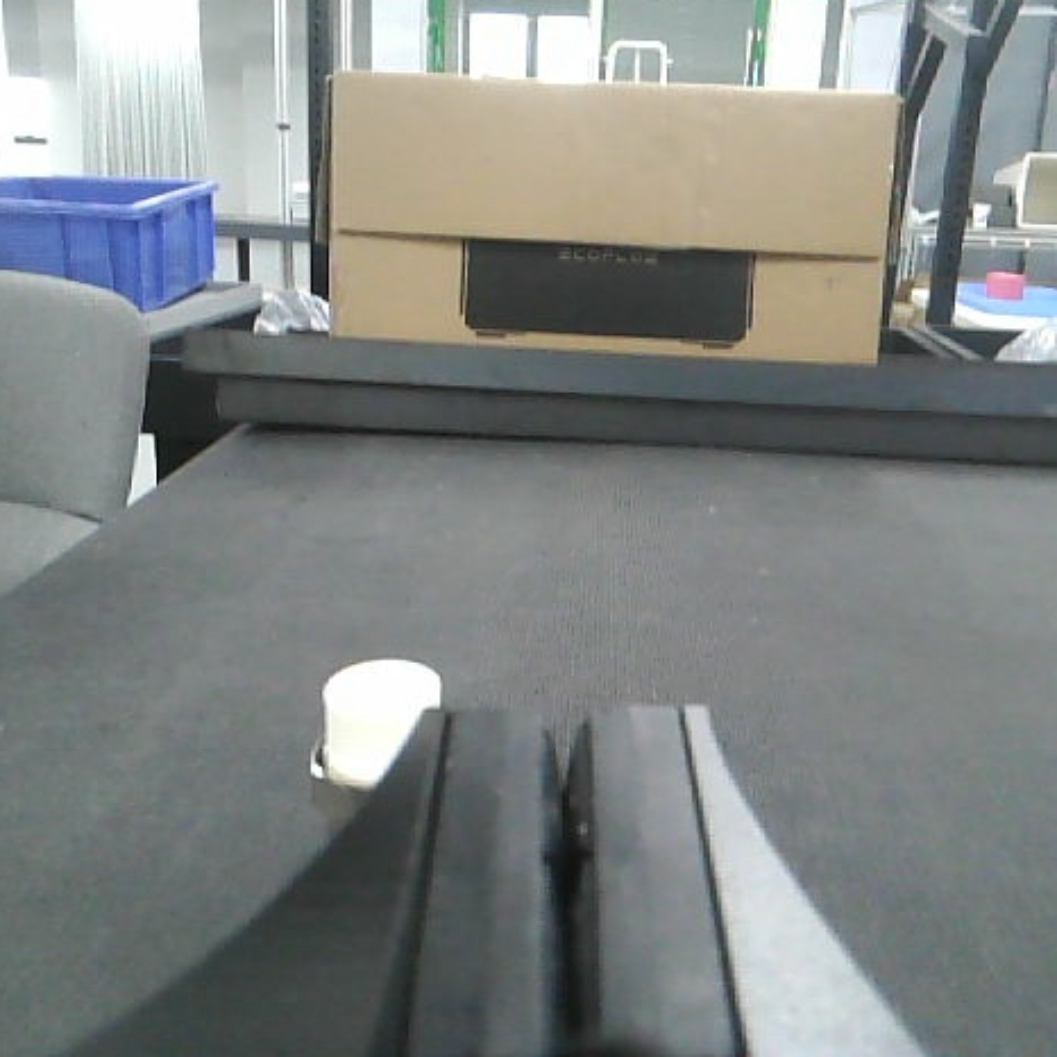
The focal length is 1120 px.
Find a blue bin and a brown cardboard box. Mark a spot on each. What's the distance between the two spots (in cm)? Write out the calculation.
Blue bin: at (139, 239), depth ≈ 148.2 cm
Brown cardboard box: at (647, 218), depth ≈ 89.8 cm
Offset in the image plane ≈ 62.4 cm
Depth offset = 148.2 - 89.8 = 58.4 cm
Distance = sqrt(offset in the image plane^2 + depth offset^2) = sqrt(62.4^2 + 58.4^2) = 85.5 cm
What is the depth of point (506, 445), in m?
0.91
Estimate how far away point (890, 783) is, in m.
0.45
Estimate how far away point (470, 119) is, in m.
0.89
